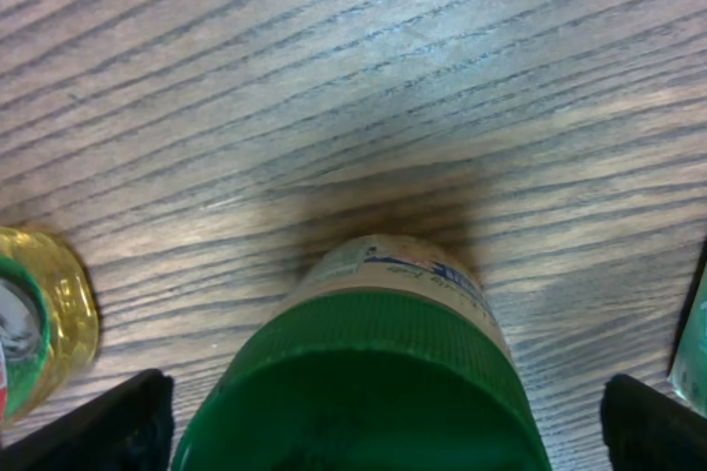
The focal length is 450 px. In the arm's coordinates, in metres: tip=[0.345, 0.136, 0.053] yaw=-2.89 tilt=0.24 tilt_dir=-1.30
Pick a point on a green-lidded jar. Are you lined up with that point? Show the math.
Green-lidded jar: pixel (367, 393)
Spot straight below the gripper: (397, 396)
Gap right in the picture ≈ -0.004 m
Gap up in the picture ≈ 0.016 m
Picture right, in the arm's axes = (cos(yaw), sin(yaw)) = (cos(-2.89), sin(-2.89)) = (-0.969, -0.249)
Picture up, in the arm's axes = (-sin(yaw), cos(yaw)) = (0.249, -0.969)
Move = gap right × picture right + gap up × picture up = -0.004 × (-0.969, -0.249) + 0.016 × (0.249, -0.969) = (0.008, -0.015) m
Goal = tip + move = (0.345, 0.136) + (0.008, -0.015) = (0.353, 0.121) m
Distance to move = √(0.008² + (-0.015)²) = 0.017 m
Lined up (within 0.02 m)? 0.017 < 0.02, so yes
